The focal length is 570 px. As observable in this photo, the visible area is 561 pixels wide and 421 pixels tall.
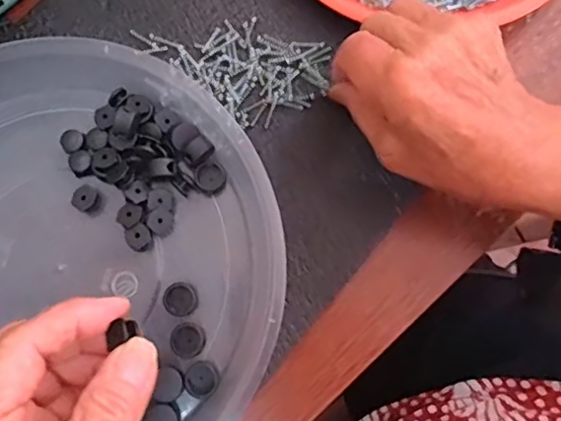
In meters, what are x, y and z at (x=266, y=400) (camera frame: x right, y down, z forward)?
(-0.009, 0.097, 0.300)

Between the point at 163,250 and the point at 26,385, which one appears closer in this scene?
the point at 26,385

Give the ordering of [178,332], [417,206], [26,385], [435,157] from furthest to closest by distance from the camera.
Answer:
[417,206] > [178,332] > [435,157] > [26,385]

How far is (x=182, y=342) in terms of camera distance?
29.2 cm

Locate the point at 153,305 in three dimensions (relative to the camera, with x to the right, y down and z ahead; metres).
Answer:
(-0.069, 0.050, 0.302)

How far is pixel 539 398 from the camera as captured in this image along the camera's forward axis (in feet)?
1.204

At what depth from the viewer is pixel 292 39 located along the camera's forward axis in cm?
33.1

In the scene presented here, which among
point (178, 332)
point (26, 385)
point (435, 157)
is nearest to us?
point (26, 385)

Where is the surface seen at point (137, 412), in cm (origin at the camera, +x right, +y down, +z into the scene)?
(-5.3, 7.4, 21.2)

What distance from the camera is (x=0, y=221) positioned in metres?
0.306

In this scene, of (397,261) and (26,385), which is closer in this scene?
(26,385)

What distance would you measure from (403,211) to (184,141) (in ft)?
0.413

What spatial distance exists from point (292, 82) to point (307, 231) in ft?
0.280

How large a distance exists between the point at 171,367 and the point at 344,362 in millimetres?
91

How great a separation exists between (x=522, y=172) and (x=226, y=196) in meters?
0.146

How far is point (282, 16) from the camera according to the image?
0.335m

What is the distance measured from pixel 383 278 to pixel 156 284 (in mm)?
122

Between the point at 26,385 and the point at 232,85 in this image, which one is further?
the point at 232,85

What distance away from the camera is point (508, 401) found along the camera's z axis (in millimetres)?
365

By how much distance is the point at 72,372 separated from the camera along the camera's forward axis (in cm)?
23.7

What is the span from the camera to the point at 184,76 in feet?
1.051

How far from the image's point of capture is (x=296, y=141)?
323mm

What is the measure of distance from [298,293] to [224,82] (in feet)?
0.412
